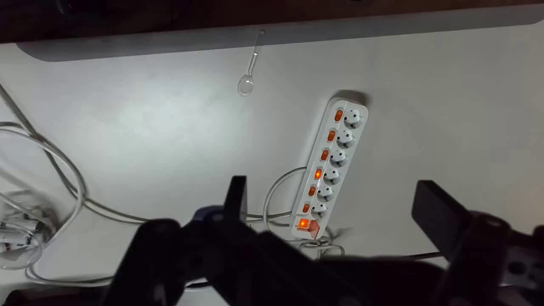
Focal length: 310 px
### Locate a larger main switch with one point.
(302, 223)

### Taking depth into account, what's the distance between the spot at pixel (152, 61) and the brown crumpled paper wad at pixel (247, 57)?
Not in view

